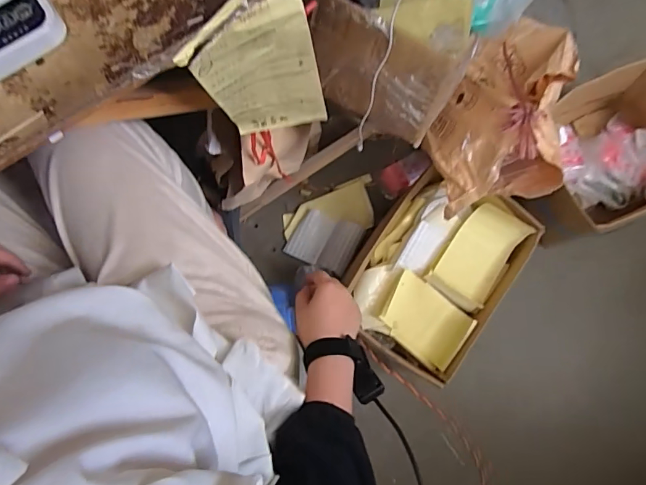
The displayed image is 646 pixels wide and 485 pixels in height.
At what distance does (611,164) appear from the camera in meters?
1.193

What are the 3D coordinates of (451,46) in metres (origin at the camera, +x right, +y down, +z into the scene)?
(0.164, -0.249, 0.558)

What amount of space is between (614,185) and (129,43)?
1.248 metres

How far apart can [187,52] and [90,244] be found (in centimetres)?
23.1

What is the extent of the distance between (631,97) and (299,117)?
1.041 m

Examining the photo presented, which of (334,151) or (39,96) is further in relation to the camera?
(334,151)

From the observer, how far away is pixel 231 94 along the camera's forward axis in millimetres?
532

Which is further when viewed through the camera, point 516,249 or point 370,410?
point 370,410

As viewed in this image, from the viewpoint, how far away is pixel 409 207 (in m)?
1.053

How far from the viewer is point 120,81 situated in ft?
1.279

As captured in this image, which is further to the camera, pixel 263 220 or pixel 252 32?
pixel 263 220

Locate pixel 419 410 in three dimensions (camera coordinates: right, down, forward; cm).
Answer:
(24.6, 42.7, 111.0)

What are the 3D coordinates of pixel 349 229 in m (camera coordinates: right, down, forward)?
(0.070, -0.034, 1.151)

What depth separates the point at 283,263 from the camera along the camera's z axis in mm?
1176

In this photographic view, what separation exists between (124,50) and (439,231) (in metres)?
0.767

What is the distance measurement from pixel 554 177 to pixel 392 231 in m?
0.371

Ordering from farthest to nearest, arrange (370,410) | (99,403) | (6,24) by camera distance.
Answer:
(370,410), (6,24), (99,403)

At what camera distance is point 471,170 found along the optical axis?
0.830 m

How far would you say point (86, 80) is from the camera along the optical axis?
38.6cm

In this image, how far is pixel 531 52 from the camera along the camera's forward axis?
83.1 centimetres

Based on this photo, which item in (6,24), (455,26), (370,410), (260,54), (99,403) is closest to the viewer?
(99,403)

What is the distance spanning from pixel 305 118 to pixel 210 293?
29.2 centimetres

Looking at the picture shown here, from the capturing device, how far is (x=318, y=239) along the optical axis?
1.156 meters
